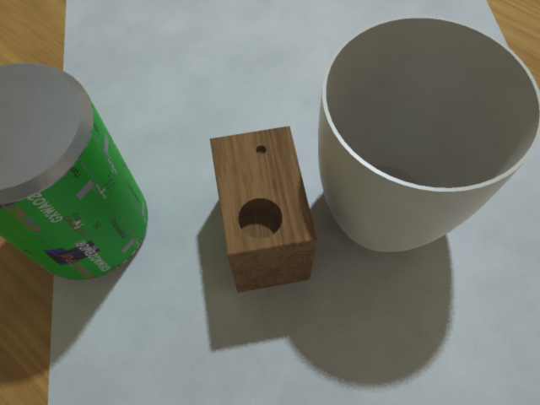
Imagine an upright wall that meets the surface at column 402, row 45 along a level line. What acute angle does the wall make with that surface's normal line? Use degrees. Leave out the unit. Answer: 89
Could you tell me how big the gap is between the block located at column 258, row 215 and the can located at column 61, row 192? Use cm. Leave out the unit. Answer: 5
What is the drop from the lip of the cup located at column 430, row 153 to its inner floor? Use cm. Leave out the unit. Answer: 11
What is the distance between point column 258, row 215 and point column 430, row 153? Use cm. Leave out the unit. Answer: 12
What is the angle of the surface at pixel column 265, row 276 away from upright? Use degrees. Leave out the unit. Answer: 0
